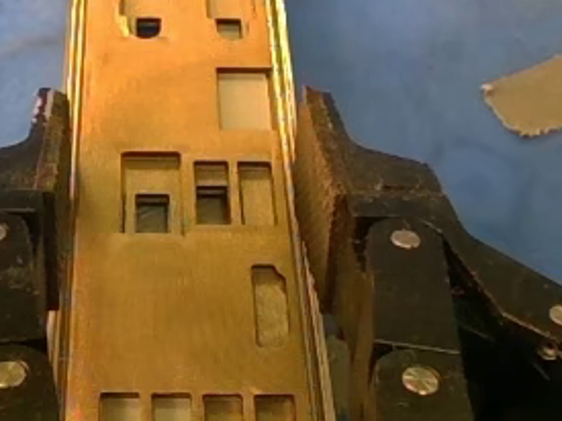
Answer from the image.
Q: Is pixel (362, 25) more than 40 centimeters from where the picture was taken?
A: Nope
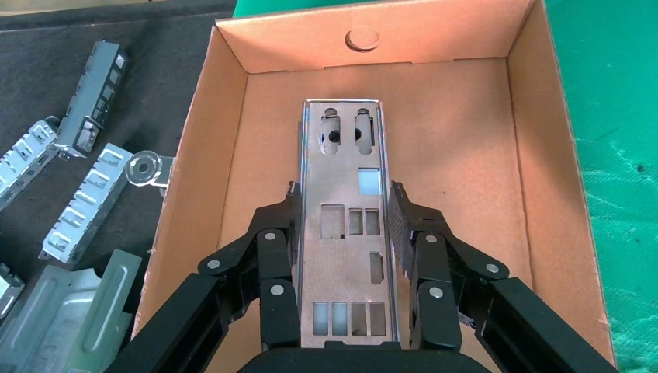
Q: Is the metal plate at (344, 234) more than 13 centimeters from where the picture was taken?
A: Yep
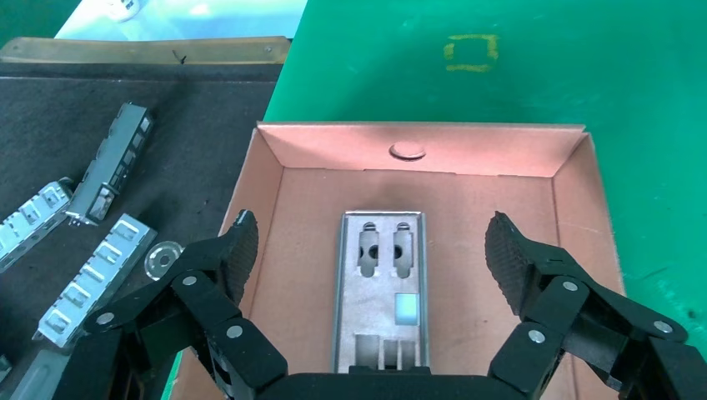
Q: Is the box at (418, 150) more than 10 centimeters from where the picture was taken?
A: Yep
